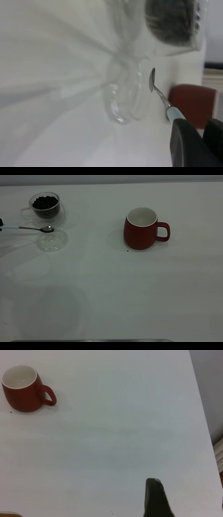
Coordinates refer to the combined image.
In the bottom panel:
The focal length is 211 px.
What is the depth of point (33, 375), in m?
0.511
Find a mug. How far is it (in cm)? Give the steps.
Position in the image: (22, 388)
Opposite edges: (21, 365), (34, 410)
Size in the image = √((34 - 21)² + (410 - 365)²) = 47 px
Real size ≈ 11.1 cm
Distance = focal length × real size / size in the image = 211 × 11.1 / 47 = 49.8 cm
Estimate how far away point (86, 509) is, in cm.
43.8
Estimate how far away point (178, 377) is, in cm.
64.8
